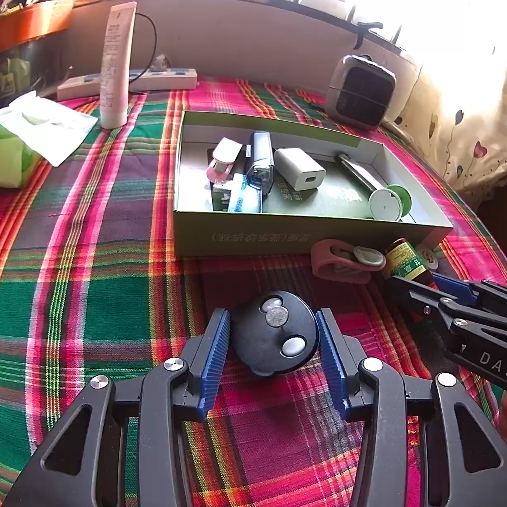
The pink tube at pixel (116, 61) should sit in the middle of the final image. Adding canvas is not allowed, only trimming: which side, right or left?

Right.

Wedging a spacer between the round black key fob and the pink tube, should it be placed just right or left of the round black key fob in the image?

Left.

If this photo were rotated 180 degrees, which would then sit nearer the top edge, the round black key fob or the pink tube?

The round black key fob.

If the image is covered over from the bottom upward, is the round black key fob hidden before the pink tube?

Yes.

